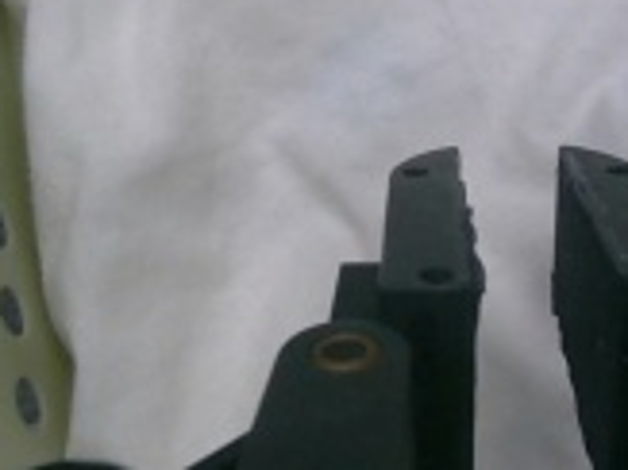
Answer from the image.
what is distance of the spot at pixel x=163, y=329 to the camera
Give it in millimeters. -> Around 159 mm.
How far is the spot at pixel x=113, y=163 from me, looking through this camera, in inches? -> Roughly 6.6 in.
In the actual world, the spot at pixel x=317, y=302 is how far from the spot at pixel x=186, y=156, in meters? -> 0.038 m
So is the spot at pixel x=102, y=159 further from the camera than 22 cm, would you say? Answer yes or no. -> no
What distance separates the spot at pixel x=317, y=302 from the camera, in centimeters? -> About 15.6 cm from the camera.
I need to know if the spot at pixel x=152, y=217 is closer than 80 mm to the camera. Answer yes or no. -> no
